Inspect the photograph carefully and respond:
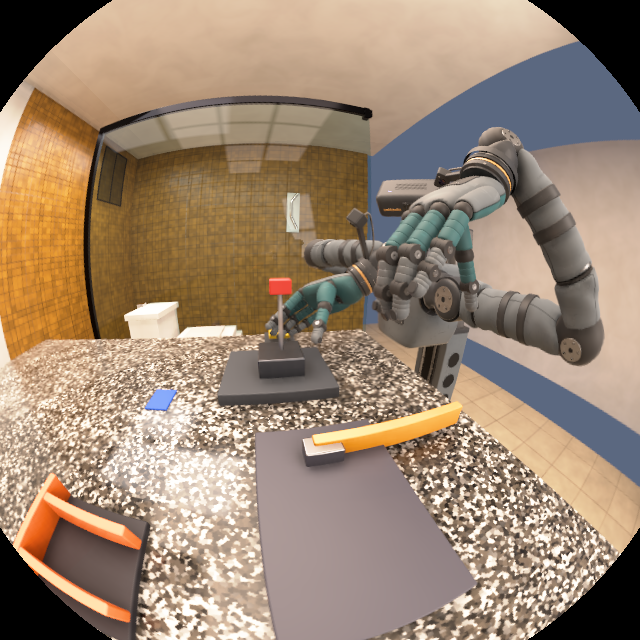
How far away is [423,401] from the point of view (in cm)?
28.0

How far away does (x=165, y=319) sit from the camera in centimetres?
132.6

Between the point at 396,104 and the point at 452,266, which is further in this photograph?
the point at 396,104

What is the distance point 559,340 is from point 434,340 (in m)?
0.363

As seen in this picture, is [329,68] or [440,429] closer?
[440,429]

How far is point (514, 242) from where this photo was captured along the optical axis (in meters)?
2.052

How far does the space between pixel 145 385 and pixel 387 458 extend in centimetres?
35.2

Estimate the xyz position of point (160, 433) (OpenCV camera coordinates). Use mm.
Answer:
(-181, 129, 194)

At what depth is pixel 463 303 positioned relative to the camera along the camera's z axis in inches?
13.95

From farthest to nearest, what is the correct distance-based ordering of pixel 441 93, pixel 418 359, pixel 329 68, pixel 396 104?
pixel 396 104, pixel 441 93, pixel 329 68, pixel 418 359

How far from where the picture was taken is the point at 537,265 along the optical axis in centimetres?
177.0

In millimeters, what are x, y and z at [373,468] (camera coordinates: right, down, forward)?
(45, 126, 163)

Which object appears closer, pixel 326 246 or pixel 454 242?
pixel 454 242

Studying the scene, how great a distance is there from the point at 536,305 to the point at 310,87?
2256mm

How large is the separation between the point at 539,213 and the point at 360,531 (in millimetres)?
336

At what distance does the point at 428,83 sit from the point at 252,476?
2.384 metres

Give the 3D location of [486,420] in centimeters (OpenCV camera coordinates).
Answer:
(123.7, 74.6, 128.0)

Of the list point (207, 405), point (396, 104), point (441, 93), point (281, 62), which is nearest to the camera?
point (207, 405)

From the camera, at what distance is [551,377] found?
5.242 feet

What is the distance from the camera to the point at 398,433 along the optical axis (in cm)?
19.2

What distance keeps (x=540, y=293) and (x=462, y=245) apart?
2.885 metres

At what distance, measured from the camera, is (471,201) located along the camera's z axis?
0.414 feet

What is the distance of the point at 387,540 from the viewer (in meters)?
0.096
